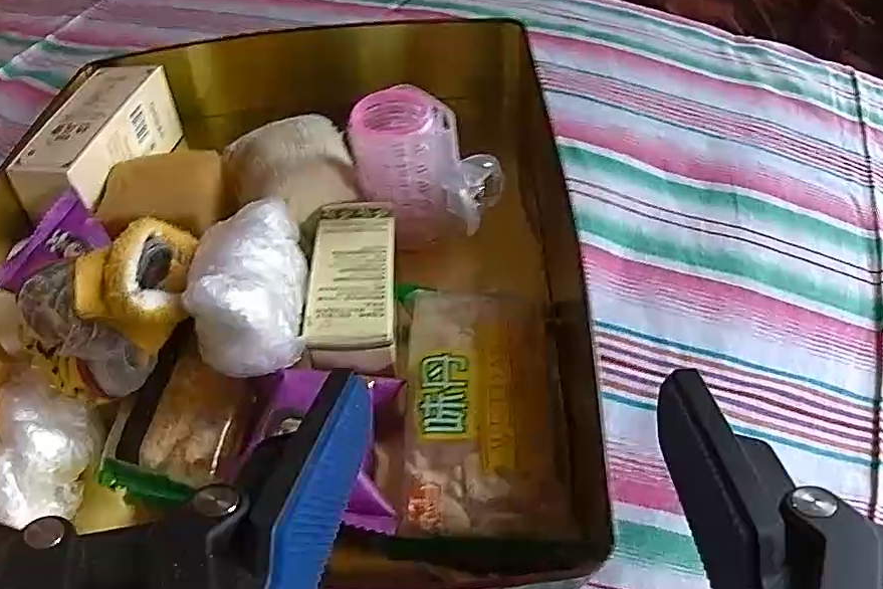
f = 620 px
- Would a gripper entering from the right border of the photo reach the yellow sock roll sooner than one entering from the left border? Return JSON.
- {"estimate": "no"}
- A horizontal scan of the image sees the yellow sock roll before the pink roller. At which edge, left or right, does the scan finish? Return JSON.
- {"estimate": "right"}
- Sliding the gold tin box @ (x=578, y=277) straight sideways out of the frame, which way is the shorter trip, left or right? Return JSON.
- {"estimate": "right"}
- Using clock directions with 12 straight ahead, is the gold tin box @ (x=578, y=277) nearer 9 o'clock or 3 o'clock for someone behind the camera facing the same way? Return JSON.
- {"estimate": "3 o'clock"}
